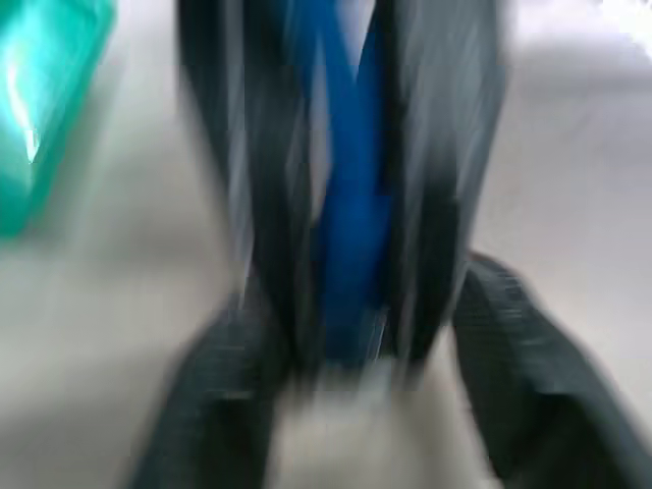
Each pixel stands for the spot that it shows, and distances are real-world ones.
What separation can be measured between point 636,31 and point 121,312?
0.246 meters

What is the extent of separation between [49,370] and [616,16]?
0.899ft

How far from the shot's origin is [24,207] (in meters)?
0.112

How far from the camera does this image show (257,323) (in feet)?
0.233

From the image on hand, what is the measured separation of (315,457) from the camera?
87 millimetres

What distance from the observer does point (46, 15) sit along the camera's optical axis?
0.137 m

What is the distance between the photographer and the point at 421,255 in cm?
5.7

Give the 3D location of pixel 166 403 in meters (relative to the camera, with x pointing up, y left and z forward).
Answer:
(-0.024, 0.024, 0.061)

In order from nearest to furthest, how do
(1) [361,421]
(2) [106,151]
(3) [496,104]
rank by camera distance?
(3) [496,104] → (1) [361,421] → (2) [106,151]

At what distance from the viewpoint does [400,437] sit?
8.8 cm

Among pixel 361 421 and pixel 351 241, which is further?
pixel 361 421

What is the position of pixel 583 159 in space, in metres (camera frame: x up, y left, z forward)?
(0.030, -0.090, 0.139)

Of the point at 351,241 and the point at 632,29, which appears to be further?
the point at 632,29

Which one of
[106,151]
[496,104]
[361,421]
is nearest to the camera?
[496,104]

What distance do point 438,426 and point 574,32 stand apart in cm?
19.7

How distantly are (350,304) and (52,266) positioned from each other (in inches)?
4.24

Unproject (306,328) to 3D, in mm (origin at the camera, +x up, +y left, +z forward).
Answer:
(-13, 3, 65)

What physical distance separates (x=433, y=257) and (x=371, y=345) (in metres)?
0.020

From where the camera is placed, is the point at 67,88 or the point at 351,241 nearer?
the point at 351,241

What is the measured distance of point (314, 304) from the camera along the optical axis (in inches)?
2.47

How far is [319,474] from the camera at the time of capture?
85mm

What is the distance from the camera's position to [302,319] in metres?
0.064
